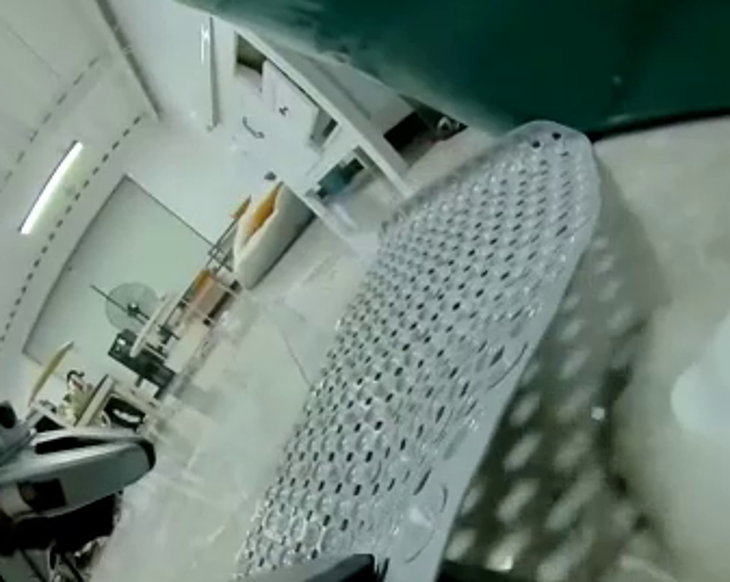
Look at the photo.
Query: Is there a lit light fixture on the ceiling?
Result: Yes, a long bright light is glowing on the ceiling.
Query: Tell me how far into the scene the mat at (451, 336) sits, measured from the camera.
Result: ~244mm.
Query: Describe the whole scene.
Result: A clear, bumpy mat full of small holes stretches across the middle of a tilted view of a bright indoor room. A dark green surface fills the top right, and a pale surface with the mat's patterned shadow lies on the right. In the background are white walls, a pale floor, a fan, a light-coloured seat with an orange item on it, and assorted furniture.
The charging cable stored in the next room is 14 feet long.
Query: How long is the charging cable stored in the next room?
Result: 14 feet
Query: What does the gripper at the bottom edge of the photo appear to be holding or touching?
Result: It appears to be holding a clear, bumpy plastic mat with many small holes.
